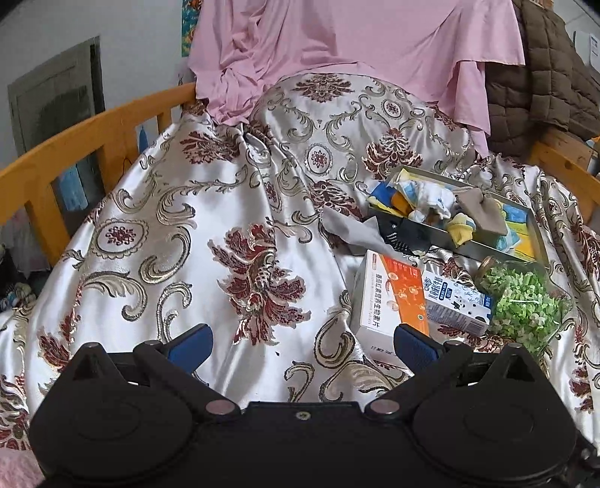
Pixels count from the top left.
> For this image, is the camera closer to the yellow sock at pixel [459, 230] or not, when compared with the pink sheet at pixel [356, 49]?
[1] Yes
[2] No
1
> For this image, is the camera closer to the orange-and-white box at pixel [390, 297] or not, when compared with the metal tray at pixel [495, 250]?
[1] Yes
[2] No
1
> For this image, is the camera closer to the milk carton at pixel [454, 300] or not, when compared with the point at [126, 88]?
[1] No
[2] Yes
2
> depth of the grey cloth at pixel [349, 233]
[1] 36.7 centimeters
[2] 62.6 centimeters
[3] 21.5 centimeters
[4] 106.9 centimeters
1
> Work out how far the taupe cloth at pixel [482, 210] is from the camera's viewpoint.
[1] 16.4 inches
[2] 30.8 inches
1
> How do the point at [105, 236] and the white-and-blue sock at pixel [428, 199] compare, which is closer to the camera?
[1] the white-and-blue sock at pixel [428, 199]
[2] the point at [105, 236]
2
